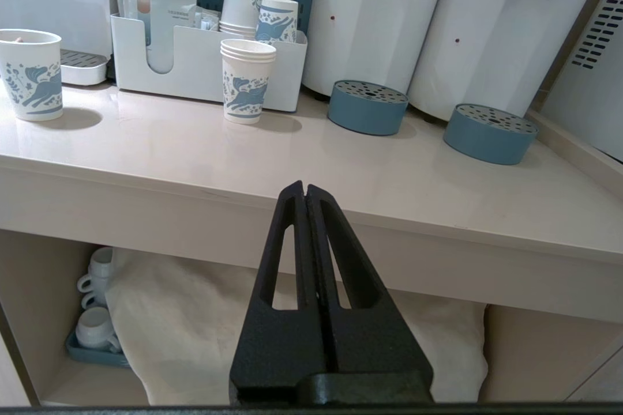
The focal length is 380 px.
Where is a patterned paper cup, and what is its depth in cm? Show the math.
Position in the image: (27, 73)
Edges: (21, 29), (23, 119)
Span in the image = sqrt((23 - 21)^2 + (119 - 29)^2) = 90 px
Actual span: about 10.6 cm
Depth = focal length * actual span / span in the image = 380 * 10.6 / 90 = 44.8 cm
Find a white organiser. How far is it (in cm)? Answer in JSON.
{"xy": [180, 63], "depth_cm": 55.0}
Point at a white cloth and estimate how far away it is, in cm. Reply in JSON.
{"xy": [203, 340], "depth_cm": 67.0}
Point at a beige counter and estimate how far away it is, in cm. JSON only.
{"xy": [272, 166], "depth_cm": 43.3}
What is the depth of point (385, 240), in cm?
39.6
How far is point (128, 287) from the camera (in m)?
0.683
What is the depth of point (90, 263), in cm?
72.9
